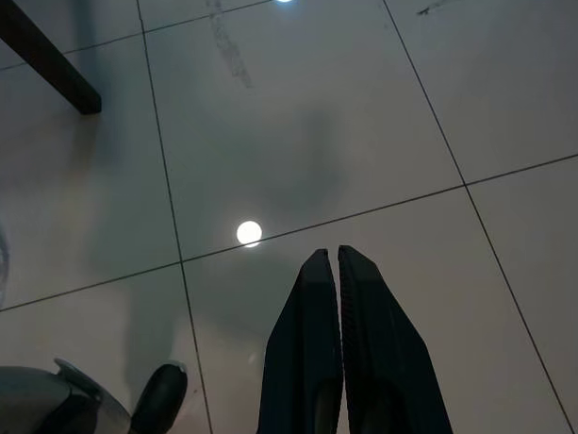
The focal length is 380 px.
the spot at (542, 402) depth value (inches): 24.8
the spot at (119, 99) depth value (inches): 34.0
the spot at (531, 359) depth value (inches): 25.5
